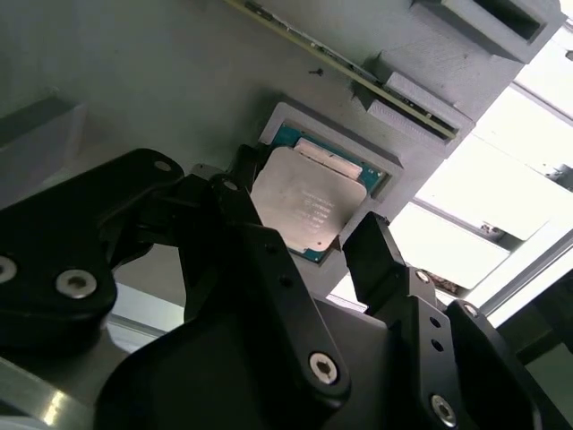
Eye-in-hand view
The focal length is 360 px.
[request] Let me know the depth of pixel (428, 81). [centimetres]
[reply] ~13.4 centimetres
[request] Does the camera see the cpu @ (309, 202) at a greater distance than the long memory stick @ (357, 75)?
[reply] yes
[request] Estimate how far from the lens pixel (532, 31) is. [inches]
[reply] ~4.1 inches
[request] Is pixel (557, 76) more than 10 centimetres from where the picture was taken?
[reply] yes
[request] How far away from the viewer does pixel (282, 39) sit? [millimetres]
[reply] ~128 millimetres
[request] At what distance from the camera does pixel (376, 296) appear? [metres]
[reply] ~0.123 metres
